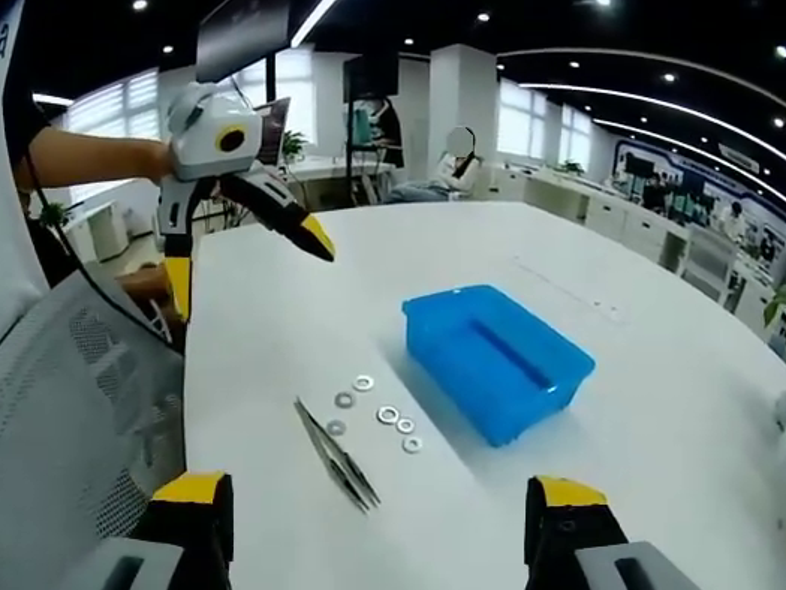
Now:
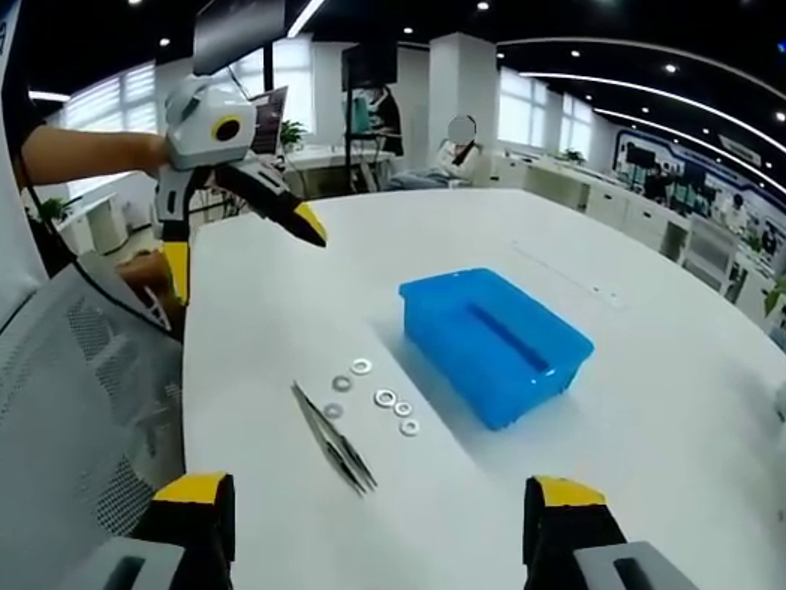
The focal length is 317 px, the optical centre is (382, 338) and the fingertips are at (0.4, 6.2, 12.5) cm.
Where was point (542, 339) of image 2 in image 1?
[544, 356]
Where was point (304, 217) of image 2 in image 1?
[312, 231]
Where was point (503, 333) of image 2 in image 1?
[506, 350]
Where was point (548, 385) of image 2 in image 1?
[550, 402]
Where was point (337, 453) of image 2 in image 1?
[340, 470]
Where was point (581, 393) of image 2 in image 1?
[582, 409]
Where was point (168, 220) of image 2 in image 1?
[170, 234]
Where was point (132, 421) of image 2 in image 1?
[130, 429]
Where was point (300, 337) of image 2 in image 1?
[303, 353]
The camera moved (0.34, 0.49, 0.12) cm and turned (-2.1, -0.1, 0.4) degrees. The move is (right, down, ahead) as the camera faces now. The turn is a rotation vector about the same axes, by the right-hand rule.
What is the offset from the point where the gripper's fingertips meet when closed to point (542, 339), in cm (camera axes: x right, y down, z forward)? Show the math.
In image 1: (544, 356)
Lens distortion: too large to triangulate
Estimated depth ≈ 29.8 cm
Right of the camera ≈ 16.5 cm
Down from the camera ≈ 0.1 cm
Offset = (right, down, depth) - fingertips = (16.5, 0.1, 29.8) - (0.4, 6.2, 12.5) = (16.1, -6.1, 17.3) cm
Would closing now pinch that exact spot? no
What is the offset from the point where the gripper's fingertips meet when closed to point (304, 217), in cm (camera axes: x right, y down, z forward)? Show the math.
In image 1: (312, 231)
Lens distortion: small
Without the rotation = (312, 231) rotated by (2.1, 0.1, -0.4) degrees = (311, 218)
Parallax in x = 311 - 304 = 7 px, too small to triangulate
Estimated depth ≈ 28.2 cm
Right of the camera ≈ -7.5 cm
Down from the camera ≈ -11.5 cm
Offset = (right, down, depth) - fingertips = (-7.5, -11.5, 28.2) - (0.4, 6.2, 12.5) = (-7.9, -17.7, 15.7) cm
Would closing now pinch that exact spot? no
